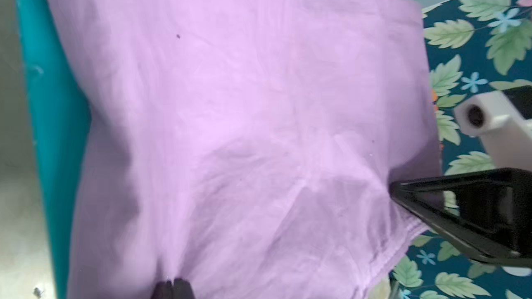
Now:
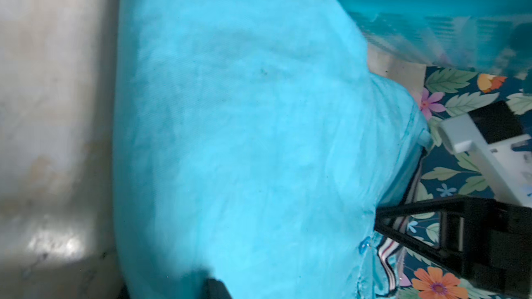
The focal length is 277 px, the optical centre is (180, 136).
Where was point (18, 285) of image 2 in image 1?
out of view
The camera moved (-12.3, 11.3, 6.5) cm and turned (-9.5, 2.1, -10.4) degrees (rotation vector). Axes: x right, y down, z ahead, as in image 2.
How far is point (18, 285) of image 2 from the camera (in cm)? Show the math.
In image 1: out of view, so can't triangulate
Depth by eye ~ 6.9 cm
